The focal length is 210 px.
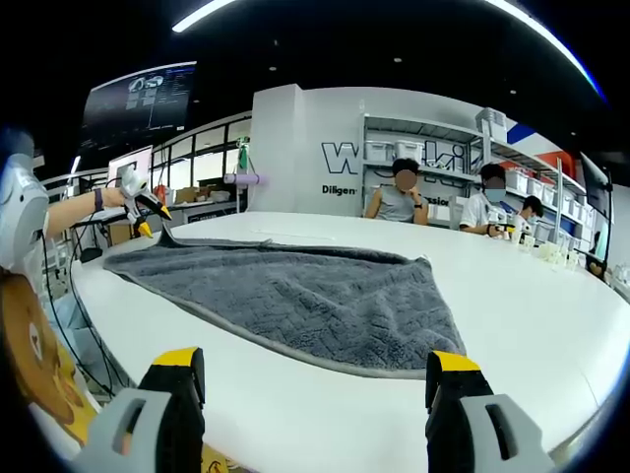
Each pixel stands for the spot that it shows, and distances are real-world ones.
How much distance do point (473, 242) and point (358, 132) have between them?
2.874m

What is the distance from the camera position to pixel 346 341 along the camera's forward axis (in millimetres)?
186

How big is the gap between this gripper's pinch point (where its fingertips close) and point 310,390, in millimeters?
56

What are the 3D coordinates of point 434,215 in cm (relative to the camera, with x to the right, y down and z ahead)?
(132.4, -43.4, 204.0)

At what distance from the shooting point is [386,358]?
0.527 ft

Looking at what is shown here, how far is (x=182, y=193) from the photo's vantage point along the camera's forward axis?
2.592 meters

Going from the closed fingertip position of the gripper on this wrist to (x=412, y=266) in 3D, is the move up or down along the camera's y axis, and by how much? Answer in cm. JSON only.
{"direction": "up", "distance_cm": 3.2}

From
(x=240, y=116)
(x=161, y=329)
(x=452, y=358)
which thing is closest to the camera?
(x=452, y=358)

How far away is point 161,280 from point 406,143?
260.4 cm

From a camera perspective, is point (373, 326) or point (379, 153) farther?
point (379, 153)

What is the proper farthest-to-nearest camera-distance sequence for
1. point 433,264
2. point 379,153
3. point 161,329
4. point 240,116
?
point 240,116
point 379,153
point 433,264
point 161,329

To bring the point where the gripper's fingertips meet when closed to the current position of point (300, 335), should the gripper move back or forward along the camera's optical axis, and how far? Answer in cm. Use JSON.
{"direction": "forward", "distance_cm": 6.8}

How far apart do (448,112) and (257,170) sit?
3413 millimetres

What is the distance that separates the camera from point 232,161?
3.667 metres

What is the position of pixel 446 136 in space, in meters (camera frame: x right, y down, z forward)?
(1.963, -1.780, 2.319)

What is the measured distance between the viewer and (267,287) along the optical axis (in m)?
0.294

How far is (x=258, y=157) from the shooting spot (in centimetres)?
313.3

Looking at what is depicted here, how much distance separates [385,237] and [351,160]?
2.801m

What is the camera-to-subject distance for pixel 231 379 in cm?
14.0

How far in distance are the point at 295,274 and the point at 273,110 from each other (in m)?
3.575

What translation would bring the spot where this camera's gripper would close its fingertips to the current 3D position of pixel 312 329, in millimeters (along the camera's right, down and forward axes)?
(-16, 23, 77)

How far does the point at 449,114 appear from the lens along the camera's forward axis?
2306 millimetres

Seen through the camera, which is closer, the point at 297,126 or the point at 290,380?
the point at 290,380

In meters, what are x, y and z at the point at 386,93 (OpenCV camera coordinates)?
(1.113, -2.574, 2.445)

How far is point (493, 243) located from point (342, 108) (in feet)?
10.171

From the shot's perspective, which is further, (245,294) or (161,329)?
(245,294)

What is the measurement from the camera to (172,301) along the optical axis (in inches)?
9.48
